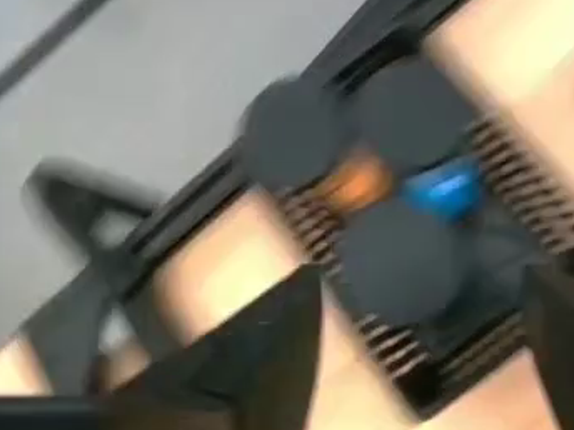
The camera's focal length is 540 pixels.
> Is point (197, 34) farther from the camera than the tray @ (533, 240)? (yes/no)
yes
> Please tell me the depth of point (229, 344) as seen from the camera. (in centimetres) Roughly is fine.
7 cm
> Between point (97, 154) and point (371, 425), which is further from where the shot was taken?
point (97, 154)
> Depth order question: does point (366, 132) come after point (154, 149) going away from the camera? (yes/no)
no
> i need the depth for point (115, 82)
(in centimetres) Roughly is fine.
142 cm
